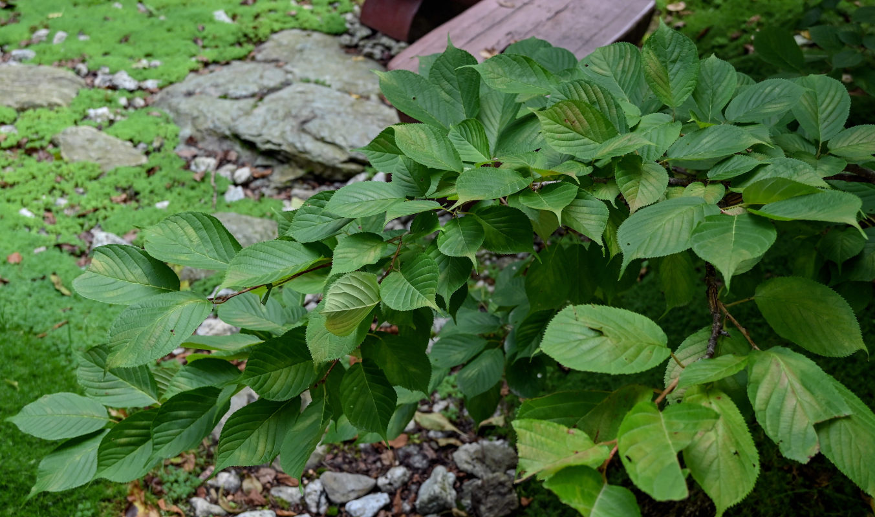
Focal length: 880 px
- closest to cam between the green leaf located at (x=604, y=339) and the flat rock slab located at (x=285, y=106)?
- the green leaf
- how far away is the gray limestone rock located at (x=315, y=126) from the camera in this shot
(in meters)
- about 2.1 m
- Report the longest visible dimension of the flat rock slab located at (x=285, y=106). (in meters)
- about 0.6 m
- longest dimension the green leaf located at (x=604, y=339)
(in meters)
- about 0.1 m
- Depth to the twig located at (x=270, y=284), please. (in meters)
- about 0.8 m
